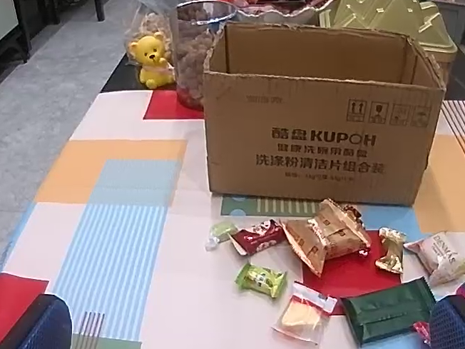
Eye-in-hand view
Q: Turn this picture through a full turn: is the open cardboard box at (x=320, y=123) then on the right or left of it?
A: right
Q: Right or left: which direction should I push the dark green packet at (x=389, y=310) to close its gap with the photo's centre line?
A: left
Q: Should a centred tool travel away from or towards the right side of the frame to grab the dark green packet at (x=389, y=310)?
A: towards
